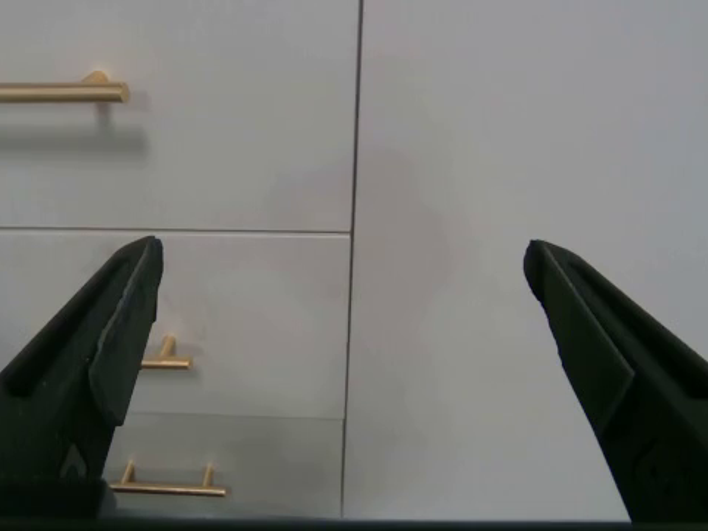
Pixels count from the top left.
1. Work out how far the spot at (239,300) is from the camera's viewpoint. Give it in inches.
It's roughly 15.1 in from the lens.
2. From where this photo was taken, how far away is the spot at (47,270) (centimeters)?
I'd estimate 35.6 cm.
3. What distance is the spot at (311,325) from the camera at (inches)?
About 16.0 in from the camera.
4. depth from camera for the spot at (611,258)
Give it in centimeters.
Depth: 37.2 cm.
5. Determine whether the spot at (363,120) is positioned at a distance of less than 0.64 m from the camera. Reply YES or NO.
YES.
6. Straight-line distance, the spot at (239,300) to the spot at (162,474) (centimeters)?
About 33.9 cm.
